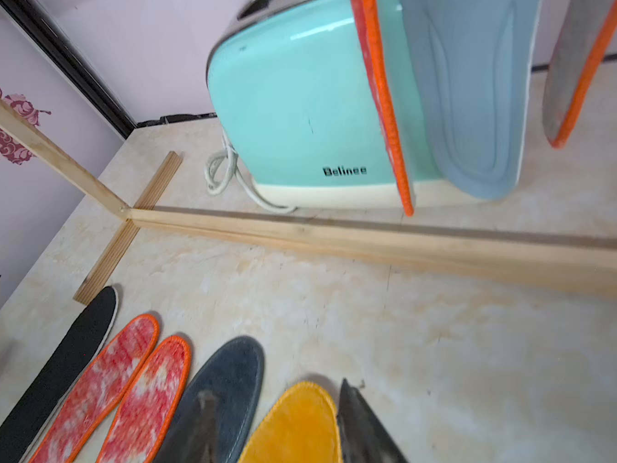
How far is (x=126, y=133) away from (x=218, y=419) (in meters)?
0.701

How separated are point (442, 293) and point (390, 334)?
0.055 meters

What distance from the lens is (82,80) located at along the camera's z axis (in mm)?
624

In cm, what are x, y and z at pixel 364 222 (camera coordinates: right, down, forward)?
(5.8, -1.0, 34.1)

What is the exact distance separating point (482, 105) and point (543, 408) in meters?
0.187

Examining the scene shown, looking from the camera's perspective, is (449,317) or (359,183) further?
(359,183)

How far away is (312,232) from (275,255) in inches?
2.74

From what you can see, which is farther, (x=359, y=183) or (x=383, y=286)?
(x=359, y=183)

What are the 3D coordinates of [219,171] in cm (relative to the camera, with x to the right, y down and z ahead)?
(-12.5, -7.9, 41.6)

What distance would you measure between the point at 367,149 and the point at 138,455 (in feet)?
1.094

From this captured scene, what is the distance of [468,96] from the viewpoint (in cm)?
20.7

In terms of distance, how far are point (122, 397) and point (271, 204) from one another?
25.7 centimetres

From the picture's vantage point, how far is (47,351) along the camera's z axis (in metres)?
0.394

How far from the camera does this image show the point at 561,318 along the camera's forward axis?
242 millimetres

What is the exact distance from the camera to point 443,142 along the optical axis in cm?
24.7

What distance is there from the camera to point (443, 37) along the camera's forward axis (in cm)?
19.4

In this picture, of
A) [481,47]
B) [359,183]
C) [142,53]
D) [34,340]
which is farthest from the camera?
[142,53]

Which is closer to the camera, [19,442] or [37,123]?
[19,442]

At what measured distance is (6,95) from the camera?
1.732ft

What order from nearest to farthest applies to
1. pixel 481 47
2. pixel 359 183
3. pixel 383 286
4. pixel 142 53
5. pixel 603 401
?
pixel 481 47 → pixel 603 401 → pixel 383 286 → pixel 359 183 → pixel 142 53

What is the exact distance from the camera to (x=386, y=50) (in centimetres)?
21.5

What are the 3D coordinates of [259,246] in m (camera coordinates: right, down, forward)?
(-0.061, 0.017, 0.371)

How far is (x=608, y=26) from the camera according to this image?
17.3 cm
